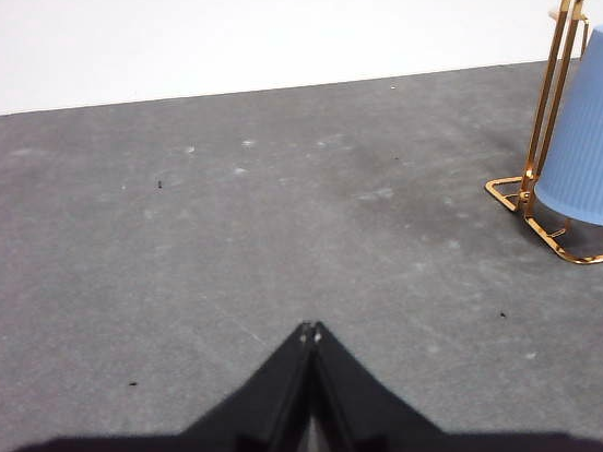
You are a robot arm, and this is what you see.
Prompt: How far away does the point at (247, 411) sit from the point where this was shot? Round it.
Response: It's roughly 8 centimeters from the lens.

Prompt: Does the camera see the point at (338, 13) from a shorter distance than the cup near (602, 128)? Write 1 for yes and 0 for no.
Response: 0

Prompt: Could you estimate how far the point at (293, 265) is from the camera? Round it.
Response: Somewhere near 36 centimeters.

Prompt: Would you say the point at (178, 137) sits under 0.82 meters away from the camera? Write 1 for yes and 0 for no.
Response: 1

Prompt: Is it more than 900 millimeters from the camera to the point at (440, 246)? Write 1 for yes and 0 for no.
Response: 0

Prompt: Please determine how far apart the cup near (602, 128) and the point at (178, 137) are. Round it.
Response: Estimated: 44 centimeters.

